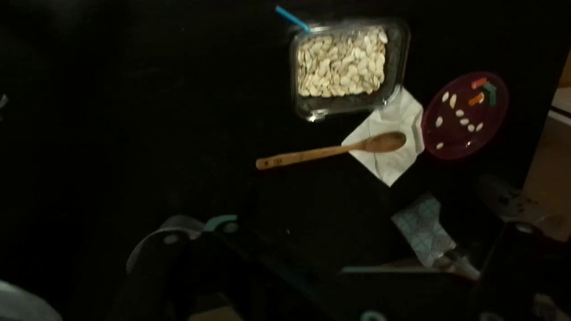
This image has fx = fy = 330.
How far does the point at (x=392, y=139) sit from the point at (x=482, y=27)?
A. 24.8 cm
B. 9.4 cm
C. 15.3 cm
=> A
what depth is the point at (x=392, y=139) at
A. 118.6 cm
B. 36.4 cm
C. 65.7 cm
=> C
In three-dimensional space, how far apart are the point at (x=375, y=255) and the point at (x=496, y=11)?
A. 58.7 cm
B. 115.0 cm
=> A
